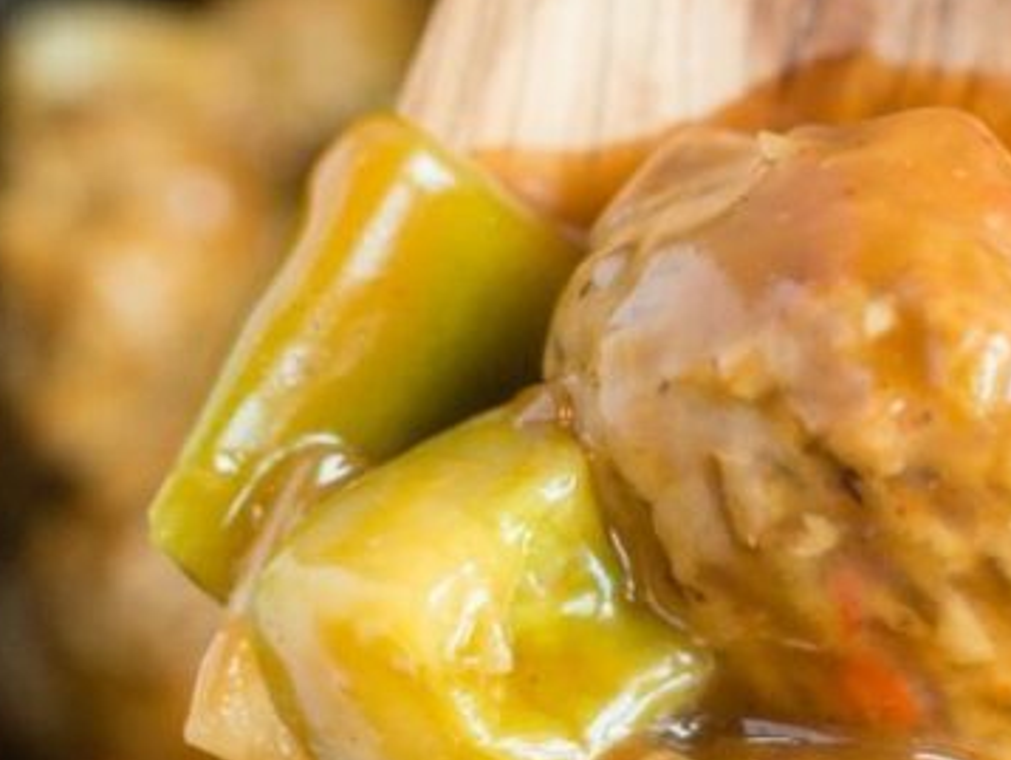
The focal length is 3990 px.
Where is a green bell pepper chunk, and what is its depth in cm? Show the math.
Pixel: (362, 334)
Opposite edges: (165, 555), (501, 185)
Apparent size = √((501 - 165)² + (555 - 185)²) = 500 px
Actual size ≈ 2.3 cm
Depth = focal length · actual size / apparent size = 3990 · 2.3 / 500 = 18.4 cm
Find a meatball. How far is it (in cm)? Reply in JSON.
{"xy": [893, 436], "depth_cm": 16.9}
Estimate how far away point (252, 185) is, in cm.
25.5
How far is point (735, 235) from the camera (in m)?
0.17
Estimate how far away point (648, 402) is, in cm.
17.3
